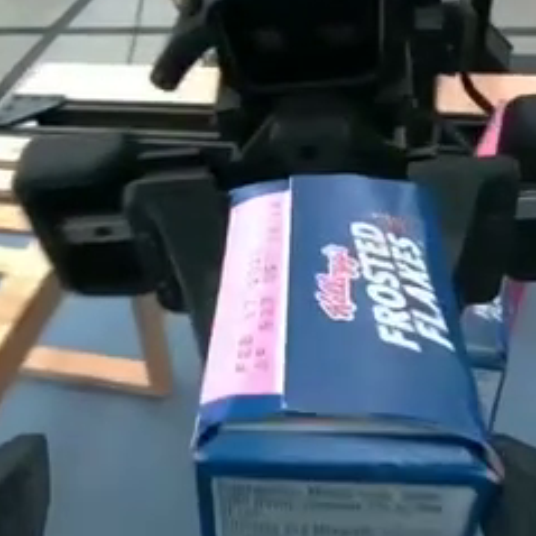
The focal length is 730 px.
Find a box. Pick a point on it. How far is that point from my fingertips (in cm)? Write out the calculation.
Where the fingertips would meet: at (264, 466), depth ≈ 11.0 cm
Box: at (348, 481), depth ≈ 10.2 cm
Forward = object depth - fingertip depth = 10.2 - 11.0 = -0.8 cm
Right of the fingertips ≈ 1.1 cm
Down from the fingertips ≈ 0.1 cm
Straight-line distance = sqrt(forward^2 + right^2 + down^2) = sqrt((-0.8)^2 + 1.1^2 + 0.1^2) = 1.4 cm
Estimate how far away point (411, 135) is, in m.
0.215
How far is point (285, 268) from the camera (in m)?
0.130
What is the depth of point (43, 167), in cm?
21.9
